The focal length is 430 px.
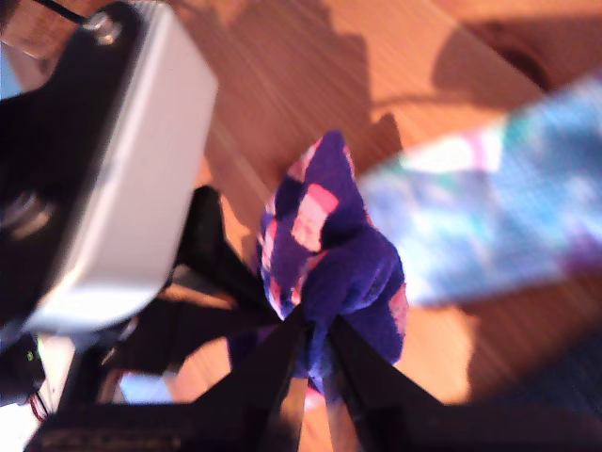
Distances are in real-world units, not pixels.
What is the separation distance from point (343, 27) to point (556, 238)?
161 mm

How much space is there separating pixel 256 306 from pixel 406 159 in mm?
105

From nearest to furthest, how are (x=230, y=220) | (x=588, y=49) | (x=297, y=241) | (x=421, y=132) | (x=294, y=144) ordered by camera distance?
(x=297, y=241), (x=588, y=49), (x=421, y=132), (x=294, y=144), (x=230, y=220)

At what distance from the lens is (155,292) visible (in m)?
0.09

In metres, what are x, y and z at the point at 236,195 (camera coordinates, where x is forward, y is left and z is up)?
(0.298, 0.049, 0.021)

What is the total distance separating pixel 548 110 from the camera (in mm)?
185

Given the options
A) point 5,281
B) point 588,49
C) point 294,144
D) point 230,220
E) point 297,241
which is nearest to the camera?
point 5,281

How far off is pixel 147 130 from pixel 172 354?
0.302ft

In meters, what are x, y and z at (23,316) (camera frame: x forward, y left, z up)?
(0.074, 0.049, -0.016)

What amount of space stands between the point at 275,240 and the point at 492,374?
0.12 metres

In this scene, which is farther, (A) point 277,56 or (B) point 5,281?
(A) point 277,56

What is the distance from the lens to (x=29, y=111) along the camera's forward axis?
0.281 feet

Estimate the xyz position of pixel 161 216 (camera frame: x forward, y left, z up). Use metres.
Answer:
(0.085, 0.029, 0.002)

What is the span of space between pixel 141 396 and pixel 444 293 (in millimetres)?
278

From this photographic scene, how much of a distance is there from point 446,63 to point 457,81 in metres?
0.01

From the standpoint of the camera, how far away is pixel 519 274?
7.43 inches

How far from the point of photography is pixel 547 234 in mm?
182

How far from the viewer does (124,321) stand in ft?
0.47

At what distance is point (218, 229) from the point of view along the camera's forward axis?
17.4 centimetres

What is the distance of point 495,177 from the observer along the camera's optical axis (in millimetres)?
193

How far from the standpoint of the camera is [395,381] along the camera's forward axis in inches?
3.38

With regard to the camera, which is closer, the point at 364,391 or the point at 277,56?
the point at 364,391
